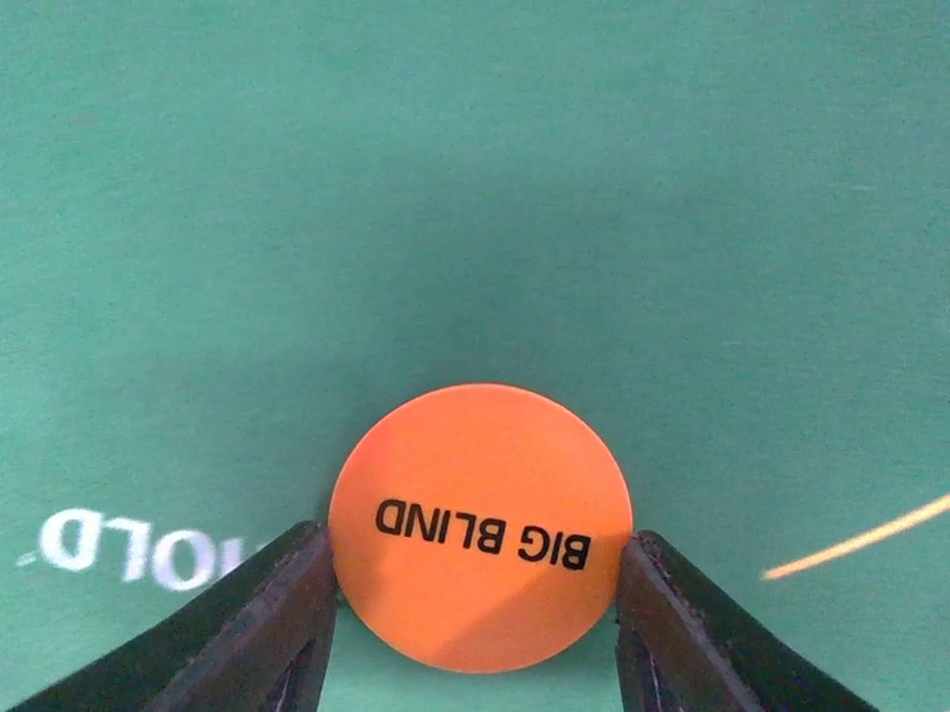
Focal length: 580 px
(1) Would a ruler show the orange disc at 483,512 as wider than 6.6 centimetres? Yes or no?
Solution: No
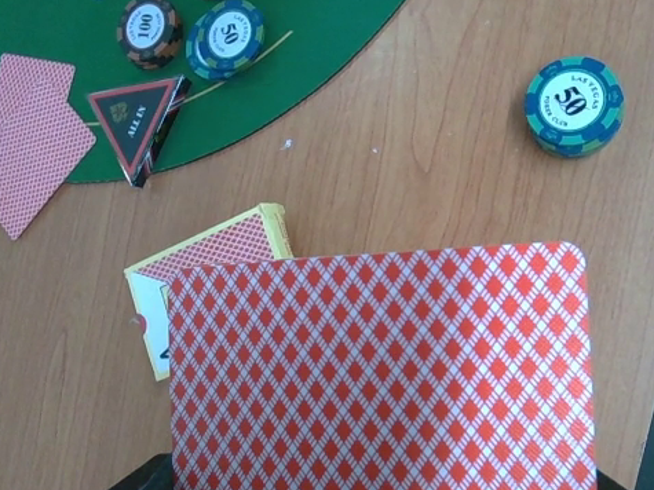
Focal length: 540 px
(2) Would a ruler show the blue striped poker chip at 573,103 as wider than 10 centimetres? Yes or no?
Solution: No
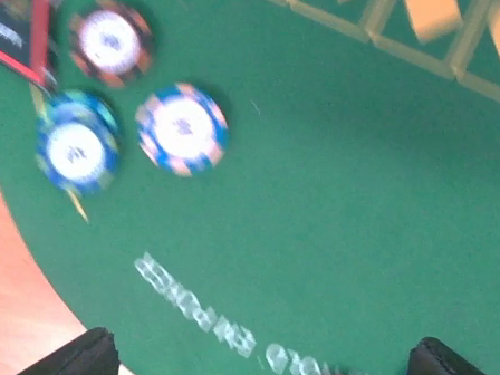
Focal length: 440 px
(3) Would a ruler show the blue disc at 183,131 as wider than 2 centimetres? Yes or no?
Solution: Yes
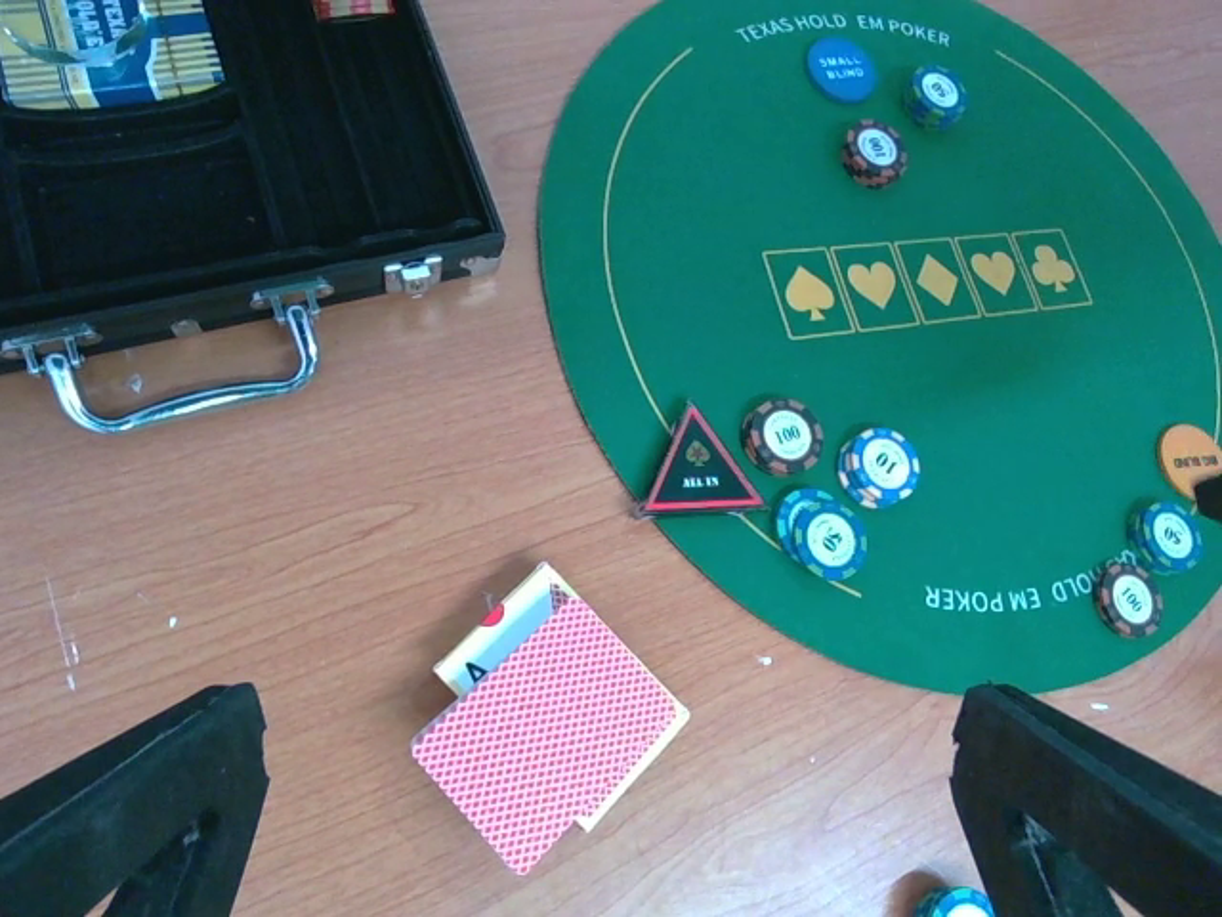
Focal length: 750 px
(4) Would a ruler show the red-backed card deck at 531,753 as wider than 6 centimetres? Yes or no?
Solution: Yes
